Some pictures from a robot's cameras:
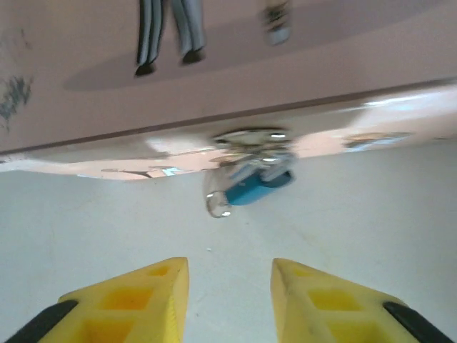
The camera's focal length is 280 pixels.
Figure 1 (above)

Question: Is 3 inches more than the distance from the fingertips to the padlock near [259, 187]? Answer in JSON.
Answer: {"value": true}

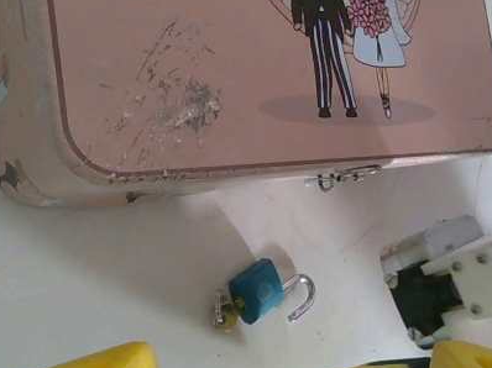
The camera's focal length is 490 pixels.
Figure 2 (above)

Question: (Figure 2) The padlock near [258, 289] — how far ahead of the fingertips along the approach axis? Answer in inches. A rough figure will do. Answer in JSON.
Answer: {"value_in": 5}

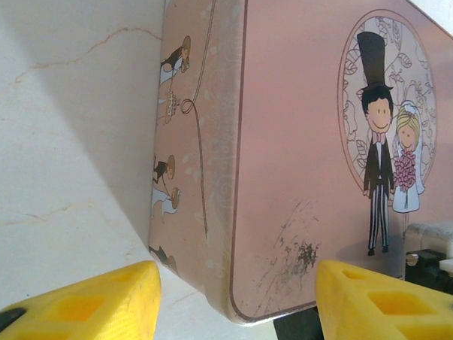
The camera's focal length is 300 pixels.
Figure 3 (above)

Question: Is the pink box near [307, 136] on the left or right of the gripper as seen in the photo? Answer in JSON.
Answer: {"value": "right"}

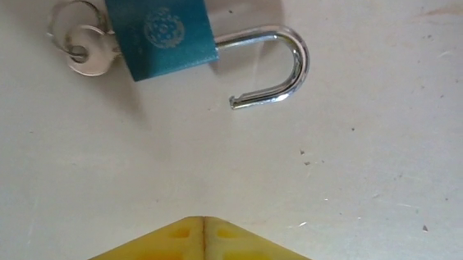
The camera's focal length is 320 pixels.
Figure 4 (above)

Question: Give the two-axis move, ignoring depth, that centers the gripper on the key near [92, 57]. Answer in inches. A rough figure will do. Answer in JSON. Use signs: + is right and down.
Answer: {"right_in": -1, "down_in": -2}

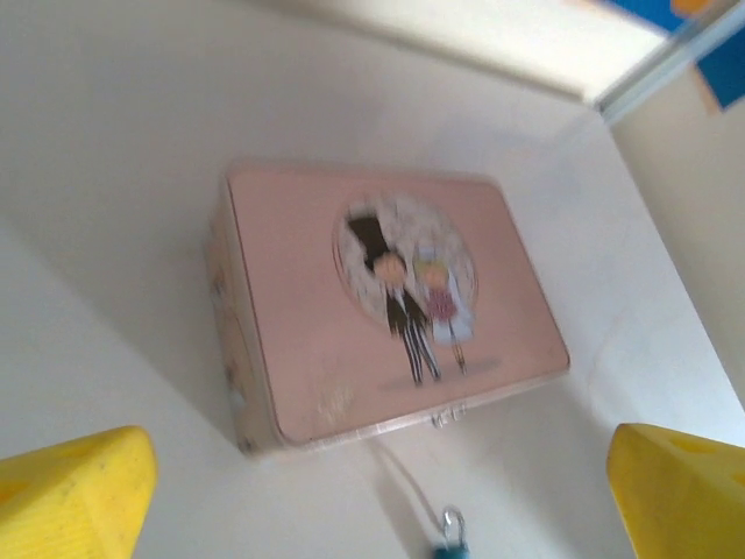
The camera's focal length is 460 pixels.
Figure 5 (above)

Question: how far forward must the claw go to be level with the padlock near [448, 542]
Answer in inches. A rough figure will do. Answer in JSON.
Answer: {"value_in": 6}

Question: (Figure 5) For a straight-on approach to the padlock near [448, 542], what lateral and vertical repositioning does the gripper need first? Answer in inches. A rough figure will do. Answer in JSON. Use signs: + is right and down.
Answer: {"right_in": 2, "down_in": 10}

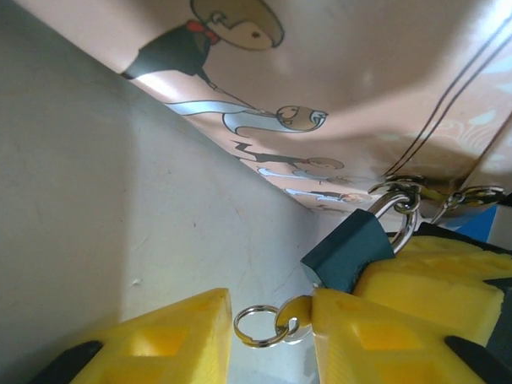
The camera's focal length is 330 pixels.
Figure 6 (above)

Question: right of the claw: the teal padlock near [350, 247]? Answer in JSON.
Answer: {"value": true}

